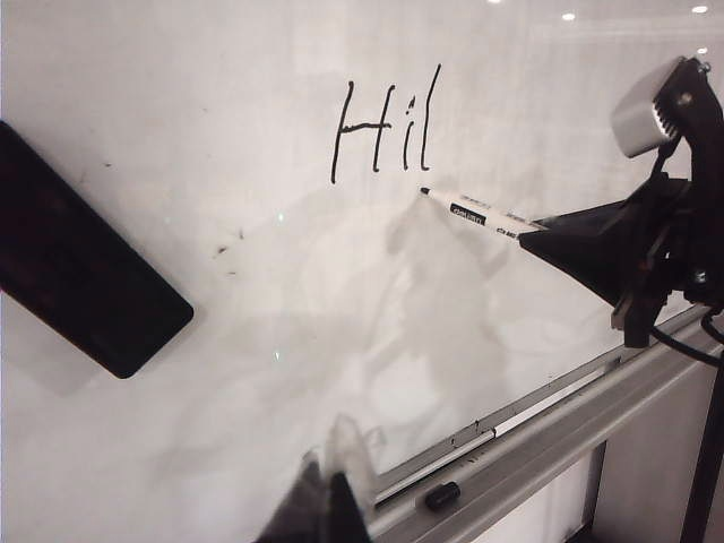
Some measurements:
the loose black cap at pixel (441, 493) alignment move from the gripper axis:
Right: 2.8 inches / down: 13.0 inches.
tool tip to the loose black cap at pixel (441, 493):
16.6 inches.
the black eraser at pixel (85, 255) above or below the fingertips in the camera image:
Above.
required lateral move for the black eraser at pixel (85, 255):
Left.
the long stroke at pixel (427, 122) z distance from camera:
14.6 inches.
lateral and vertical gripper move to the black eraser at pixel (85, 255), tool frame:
Left: 4.7 inches / down: 1.0 inches.
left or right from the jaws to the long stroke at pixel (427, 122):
Right.
